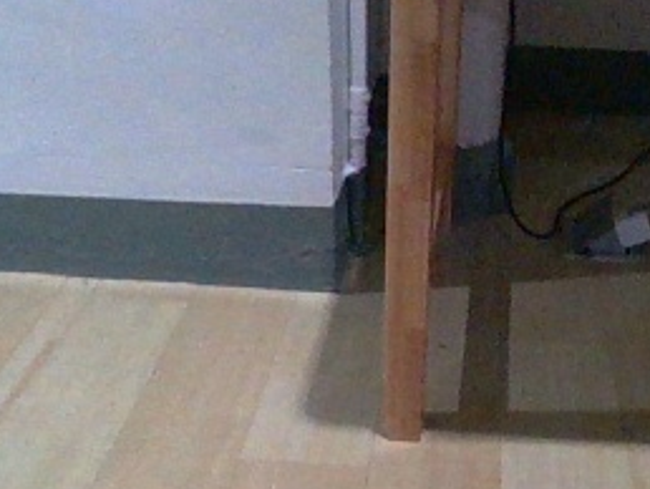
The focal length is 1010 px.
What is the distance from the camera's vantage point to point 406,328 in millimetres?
894

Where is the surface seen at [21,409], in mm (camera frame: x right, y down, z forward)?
(-294, 162, 1002)

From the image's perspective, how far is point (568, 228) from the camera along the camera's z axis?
135.6 cm

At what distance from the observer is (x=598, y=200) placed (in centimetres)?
143.0

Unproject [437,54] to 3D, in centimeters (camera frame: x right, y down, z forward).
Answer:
(9.0, -14.9, 80.5)

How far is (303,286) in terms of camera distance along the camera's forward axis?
46.85 inches

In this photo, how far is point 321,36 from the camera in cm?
104.2

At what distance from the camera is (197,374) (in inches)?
41.35

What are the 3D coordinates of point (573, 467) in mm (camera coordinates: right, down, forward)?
(229, 205, 898)

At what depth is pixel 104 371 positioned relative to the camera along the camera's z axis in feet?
3.472

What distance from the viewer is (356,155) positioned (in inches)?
45.49

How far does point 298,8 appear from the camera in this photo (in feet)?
3.394
